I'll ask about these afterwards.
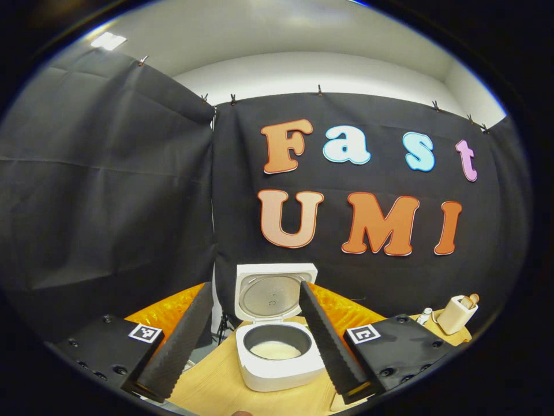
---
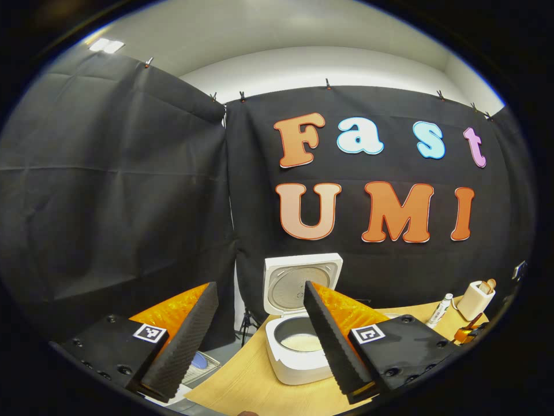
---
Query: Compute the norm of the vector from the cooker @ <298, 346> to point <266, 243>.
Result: 609 millimeters
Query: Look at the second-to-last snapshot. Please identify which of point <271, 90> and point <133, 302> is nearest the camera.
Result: point <133, 302>
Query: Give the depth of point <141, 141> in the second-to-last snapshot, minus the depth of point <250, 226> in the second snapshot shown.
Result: -455 millimeters
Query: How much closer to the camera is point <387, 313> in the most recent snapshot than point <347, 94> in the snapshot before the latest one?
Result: 190 millimeters
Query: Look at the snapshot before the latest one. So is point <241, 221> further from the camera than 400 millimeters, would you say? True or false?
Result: true
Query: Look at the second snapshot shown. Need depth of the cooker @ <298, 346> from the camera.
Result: 437 millimeters
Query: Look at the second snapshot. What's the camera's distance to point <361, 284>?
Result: 746 millimeters
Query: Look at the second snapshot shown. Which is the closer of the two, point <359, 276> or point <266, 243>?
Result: point <359, 276>
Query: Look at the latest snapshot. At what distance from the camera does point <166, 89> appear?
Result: 562 millimeters
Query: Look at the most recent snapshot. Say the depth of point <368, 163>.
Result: 754 millimeters
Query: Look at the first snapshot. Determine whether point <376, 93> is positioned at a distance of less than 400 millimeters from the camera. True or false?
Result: false
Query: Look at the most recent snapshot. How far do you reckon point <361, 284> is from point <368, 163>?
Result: 641 millimeters
